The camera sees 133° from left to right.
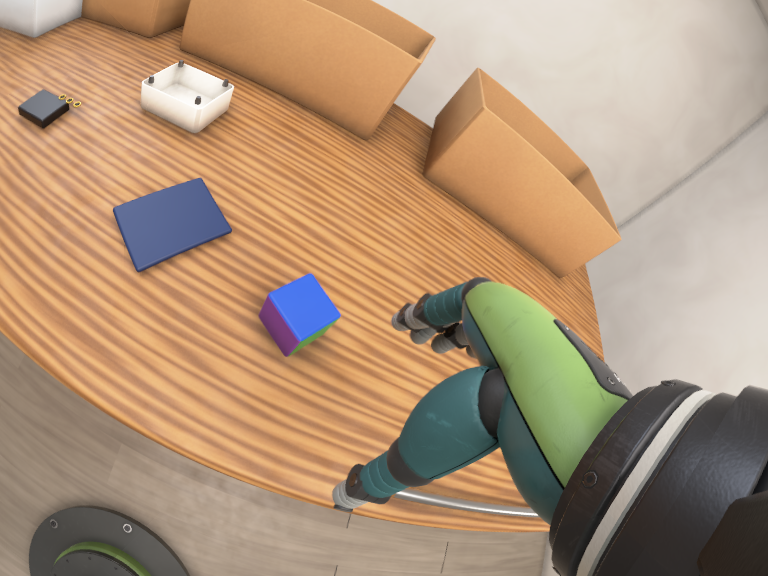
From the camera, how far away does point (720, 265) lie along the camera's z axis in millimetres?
1039

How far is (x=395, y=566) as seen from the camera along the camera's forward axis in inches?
34.88

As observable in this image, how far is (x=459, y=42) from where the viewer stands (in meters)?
1.26

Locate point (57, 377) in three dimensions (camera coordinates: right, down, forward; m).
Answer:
(-0.319, 0.087, 0.203)

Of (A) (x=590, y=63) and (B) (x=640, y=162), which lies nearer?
(A) (x=590, y=63)

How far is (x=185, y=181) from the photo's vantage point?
1.224 ft

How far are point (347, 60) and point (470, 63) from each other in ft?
3.94

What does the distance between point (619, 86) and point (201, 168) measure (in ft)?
6.07

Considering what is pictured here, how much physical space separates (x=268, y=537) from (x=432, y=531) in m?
0.62

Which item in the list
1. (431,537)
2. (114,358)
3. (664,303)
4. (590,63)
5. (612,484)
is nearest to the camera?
(612,484)

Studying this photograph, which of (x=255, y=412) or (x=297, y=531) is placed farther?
(x=297, y=531)

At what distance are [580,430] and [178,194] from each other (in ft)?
1.46

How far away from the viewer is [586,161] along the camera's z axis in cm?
155.6

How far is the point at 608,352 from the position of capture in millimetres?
1533

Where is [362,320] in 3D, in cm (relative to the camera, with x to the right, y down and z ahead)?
(-2.7, 4.1, 42.0)

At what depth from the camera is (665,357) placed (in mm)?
1189

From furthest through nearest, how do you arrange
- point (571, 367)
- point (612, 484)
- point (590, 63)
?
point (590, 63)
point (571, 367)
point (612, 484)

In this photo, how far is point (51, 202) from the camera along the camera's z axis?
9.96 inches

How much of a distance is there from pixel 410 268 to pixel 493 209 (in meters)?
0.29

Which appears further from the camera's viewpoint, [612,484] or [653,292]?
[653,292]

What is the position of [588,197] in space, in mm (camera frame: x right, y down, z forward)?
(578, -256, 793)

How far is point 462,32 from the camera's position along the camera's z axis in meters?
1.21

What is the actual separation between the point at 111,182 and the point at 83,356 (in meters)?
0.23
